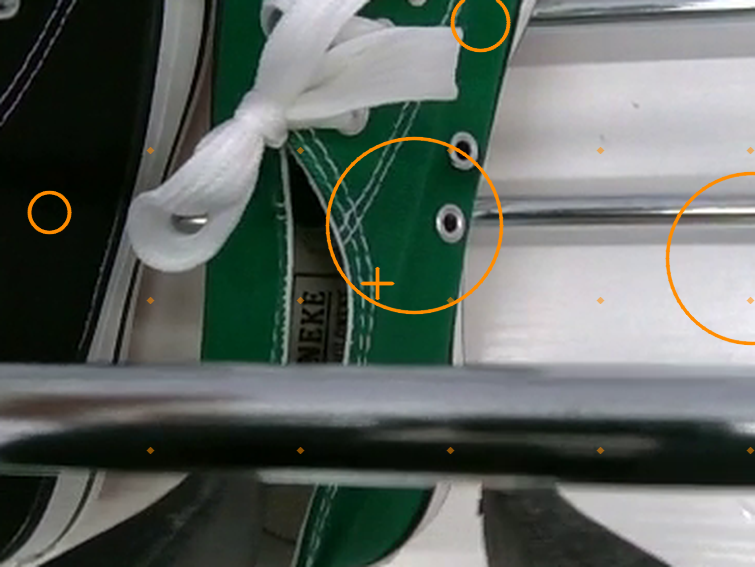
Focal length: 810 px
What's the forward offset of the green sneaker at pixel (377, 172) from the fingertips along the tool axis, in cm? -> ~5.2 cm
